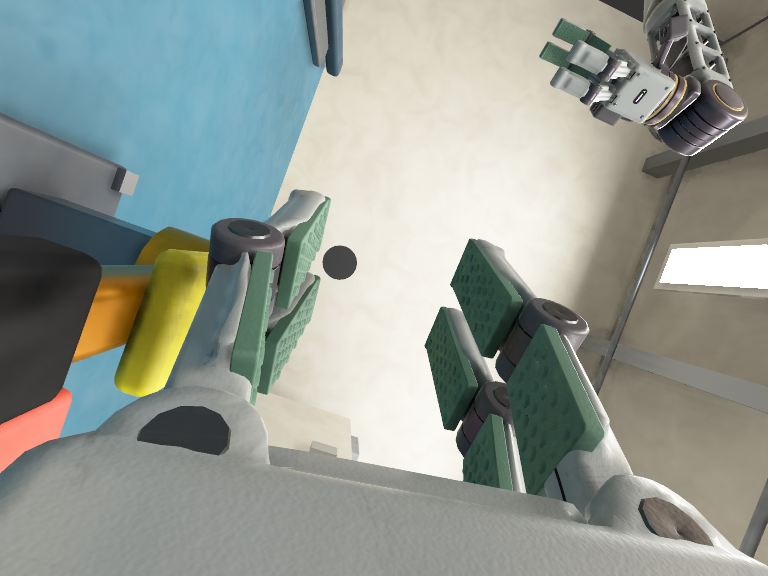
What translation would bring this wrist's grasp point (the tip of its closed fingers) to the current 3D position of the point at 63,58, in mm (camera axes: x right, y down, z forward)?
(-178, -132, 78)

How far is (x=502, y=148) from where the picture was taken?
4583mm

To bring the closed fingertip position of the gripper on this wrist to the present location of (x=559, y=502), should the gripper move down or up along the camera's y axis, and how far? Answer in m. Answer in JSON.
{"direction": "down", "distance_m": 0.023}

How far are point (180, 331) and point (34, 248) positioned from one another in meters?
0.05

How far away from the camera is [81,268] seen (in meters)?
0.09

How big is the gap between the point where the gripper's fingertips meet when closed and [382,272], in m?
4.40

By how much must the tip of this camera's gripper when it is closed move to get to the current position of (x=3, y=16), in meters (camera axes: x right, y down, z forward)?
(-0.174, -0.129, 0.042)

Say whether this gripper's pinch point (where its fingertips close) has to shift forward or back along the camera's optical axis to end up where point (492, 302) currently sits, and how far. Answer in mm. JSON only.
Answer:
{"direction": "back", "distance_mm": 24}

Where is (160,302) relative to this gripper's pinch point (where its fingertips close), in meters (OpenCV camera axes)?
(-0.070, 0.001, -0.011)

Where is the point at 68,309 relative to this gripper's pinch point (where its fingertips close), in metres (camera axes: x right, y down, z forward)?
(-0.072, 0.001, -0.044)

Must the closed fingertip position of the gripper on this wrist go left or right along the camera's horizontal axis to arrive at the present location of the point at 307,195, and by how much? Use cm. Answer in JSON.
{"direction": "left", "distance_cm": 2.4}

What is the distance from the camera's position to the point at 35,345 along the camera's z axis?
7.9 centimetres

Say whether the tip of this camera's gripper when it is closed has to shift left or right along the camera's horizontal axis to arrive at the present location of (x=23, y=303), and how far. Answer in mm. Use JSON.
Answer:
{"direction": "left", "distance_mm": 69}

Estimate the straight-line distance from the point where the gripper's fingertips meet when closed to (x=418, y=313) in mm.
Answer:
4505

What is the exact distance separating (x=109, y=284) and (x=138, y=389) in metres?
0.04

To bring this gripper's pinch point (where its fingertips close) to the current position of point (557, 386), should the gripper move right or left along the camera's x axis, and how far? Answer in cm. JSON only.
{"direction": "right", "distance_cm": 3.3}

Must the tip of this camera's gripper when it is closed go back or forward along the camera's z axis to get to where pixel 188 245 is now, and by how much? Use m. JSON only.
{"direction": "forward", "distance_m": 0.067}

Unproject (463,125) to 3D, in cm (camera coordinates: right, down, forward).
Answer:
(96.5, -197.2, 451.5)

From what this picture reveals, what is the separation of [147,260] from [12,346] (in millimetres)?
125

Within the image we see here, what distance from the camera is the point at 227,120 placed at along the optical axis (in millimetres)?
435
